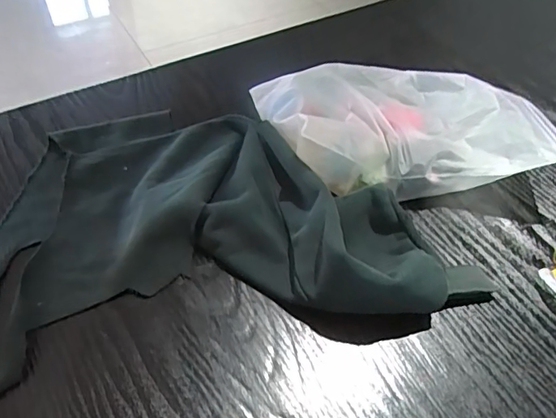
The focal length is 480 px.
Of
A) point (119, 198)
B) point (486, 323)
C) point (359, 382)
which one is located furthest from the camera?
point (119, 198)

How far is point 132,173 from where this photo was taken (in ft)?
1.291

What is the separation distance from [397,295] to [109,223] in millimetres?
217

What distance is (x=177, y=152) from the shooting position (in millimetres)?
405

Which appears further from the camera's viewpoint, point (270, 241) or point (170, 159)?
point (170, 159)

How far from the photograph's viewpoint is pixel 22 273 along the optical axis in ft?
1.074

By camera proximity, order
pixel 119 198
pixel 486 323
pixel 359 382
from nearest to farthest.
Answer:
pixel 359 382, pixel 486 323, pixel 119 198

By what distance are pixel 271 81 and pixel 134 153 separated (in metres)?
0.143

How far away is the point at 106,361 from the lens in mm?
294

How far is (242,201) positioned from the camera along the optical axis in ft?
1.155

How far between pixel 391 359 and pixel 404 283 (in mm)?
56

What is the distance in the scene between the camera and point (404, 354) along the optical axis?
1.035 ft

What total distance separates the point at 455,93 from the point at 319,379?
276mm

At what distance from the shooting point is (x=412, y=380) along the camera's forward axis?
0.305 metres

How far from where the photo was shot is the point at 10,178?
0.389m

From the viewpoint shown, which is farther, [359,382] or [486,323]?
[486,323]

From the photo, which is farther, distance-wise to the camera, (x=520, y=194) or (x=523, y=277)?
(x=520, y=194)

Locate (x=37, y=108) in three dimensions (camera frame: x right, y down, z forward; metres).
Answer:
(-0.234, -0.098, 0.453)

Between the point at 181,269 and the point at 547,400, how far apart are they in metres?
0.249

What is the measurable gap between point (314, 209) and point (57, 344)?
0.194 metres

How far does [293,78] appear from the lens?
1.436ft

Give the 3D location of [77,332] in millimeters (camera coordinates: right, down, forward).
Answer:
(-133, 82, 306)

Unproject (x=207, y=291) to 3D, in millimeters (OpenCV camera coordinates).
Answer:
(-51, 59, 334)
